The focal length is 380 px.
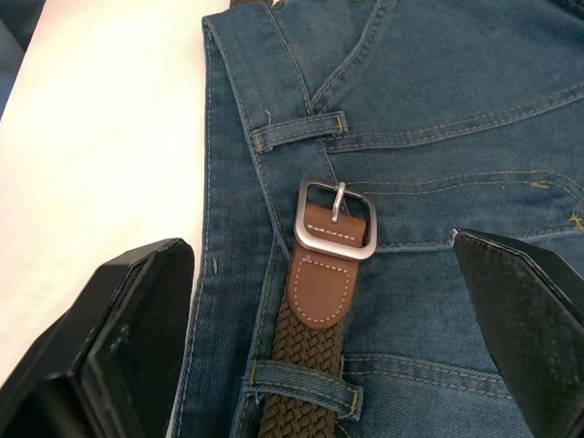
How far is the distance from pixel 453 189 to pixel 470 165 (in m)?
0.02

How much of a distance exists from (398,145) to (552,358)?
13.9 cm

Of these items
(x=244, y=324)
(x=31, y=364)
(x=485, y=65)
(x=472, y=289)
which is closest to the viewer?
(x=31, y=364)

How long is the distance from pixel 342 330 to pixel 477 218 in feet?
0.28

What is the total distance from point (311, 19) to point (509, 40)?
4.66 inches

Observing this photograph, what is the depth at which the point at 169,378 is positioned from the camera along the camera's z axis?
77 mm

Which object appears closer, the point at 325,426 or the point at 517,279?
the point at 517,279

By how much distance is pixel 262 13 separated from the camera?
22.2cm

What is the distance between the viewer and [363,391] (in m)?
0.13

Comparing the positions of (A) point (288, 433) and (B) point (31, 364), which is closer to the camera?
(B) point (31, 364)

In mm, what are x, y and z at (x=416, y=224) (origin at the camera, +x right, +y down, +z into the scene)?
(55, 2, 167)

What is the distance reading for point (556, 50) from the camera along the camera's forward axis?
0.705ft

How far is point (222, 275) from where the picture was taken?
0.498 ft

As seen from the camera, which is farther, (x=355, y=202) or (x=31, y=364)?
(x=355, y=202)

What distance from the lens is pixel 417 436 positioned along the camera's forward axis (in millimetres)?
127

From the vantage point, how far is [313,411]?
12.0 centimetres

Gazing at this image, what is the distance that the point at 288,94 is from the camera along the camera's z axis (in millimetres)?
195

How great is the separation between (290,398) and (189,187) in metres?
0.11

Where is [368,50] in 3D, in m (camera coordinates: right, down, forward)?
(0.044, -0.096, 0.214)

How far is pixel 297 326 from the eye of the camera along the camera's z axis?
0.13 metres

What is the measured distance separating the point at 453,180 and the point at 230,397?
5.37 inches

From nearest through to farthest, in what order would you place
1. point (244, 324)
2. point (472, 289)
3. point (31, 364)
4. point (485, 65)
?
point (31, 364) → point (472, 289) → point (244, 324) → point (485, 65)

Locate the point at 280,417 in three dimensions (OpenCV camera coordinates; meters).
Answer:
(-0.004, 0.062, 0.118)
